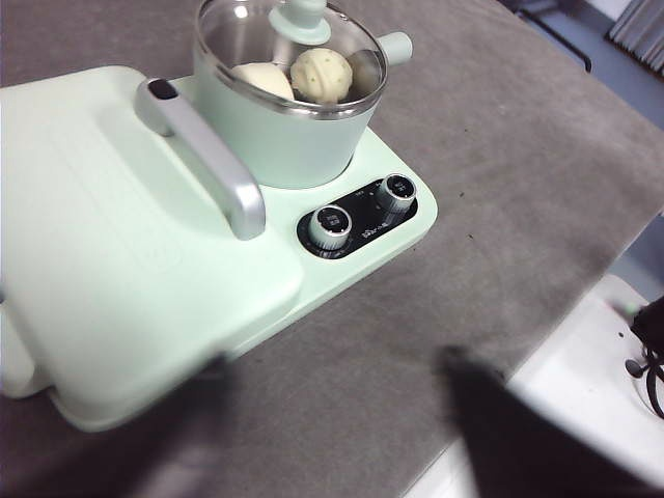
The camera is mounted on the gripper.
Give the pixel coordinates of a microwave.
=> Not in this picture
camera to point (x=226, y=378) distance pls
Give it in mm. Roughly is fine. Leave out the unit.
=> 106
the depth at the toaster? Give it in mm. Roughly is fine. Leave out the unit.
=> No toaster in this image
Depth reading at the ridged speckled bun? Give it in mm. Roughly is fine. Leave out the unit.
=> 410
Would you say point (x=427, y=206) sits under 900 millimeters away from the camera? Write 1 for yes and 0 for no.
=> 1
